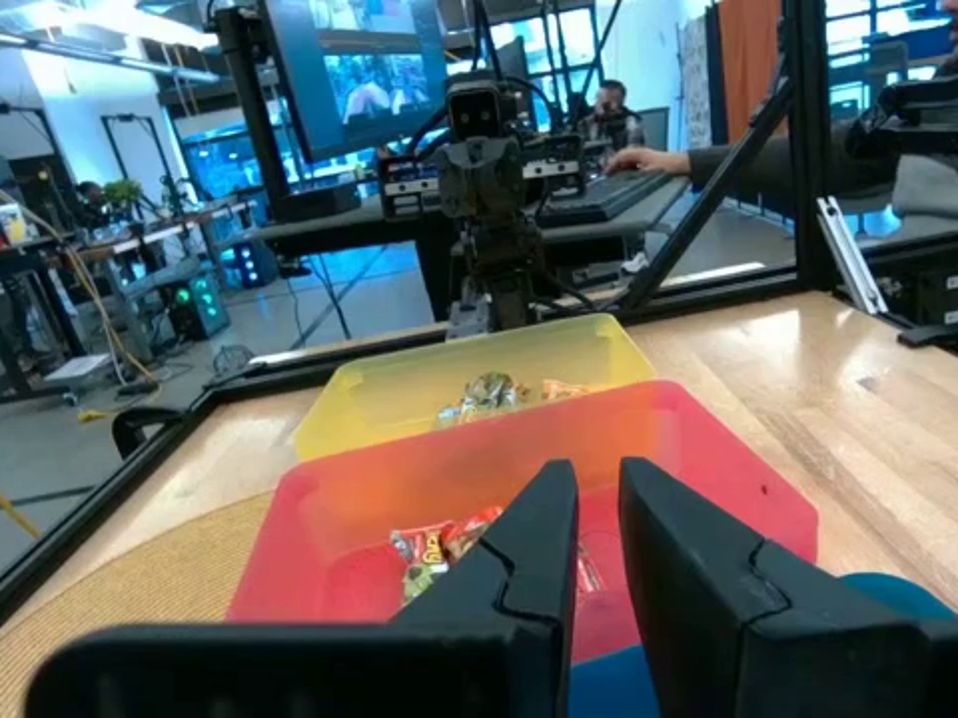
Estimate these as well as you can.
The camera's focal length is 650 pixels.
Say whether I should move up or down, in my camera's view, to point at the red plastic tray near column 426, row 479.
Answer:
Down.
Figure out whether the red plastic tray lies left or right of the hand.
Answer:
Left.
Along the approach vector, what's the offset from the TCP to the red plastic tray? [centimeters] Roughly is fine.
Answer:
28 cm.
